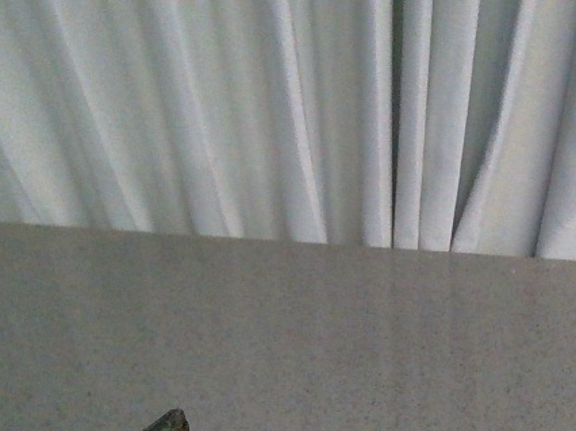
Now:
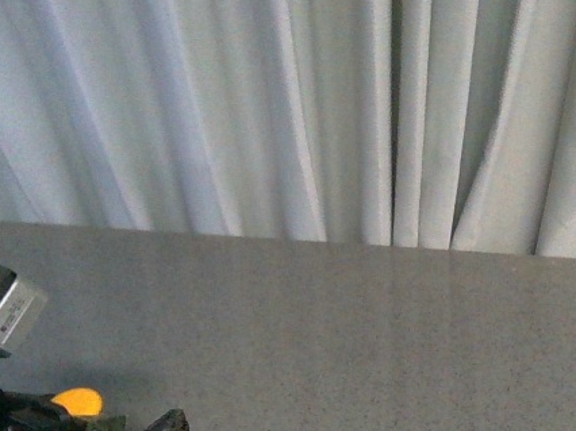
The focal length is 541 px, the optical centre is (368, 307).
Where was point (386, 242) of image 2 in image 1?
[386, 244]
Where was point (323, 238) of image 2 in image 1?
[324, 240]
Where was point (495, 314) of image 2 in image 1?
[495, 315]
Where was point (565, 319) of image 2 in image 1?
[565, 321]
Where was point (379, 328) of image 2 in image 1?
[379, 330]
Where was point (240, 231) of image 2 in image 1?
[240, 233]
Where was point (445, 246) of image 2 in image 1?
[445, 248]
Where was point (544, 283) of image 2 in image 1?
[544, 284]
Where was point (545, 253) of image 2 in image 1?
[545, 255]
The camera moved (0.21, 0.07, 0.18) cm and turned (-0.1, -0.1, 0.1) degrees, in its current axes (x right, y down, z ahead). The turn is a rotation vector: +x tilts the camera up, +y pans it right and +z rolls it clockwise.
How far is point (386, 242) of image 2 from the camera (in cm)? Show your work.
Match in image 1: (386, 244)
Lens distortion: small
Corrected for the turn = (386, 244) rotated by (0.1, 0.1, -0.1) degrees = (387, 243)
Disparity in x = 387 - 386 = 1 px, too small to triangulate
Depth by eye ~ 70.3 cm
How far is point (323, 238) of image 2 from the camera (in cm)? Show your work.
Match in image 1: (324, 240)
Lens distortion: small
Corrected for the turn = (324, 240) rotated by (0.1, 0.1, -0.1) degrees = (325, 239)
Disparity in x = 325 - 323 = 2 px, too small to triangulate
Depth by eye ~ 72.4 cm
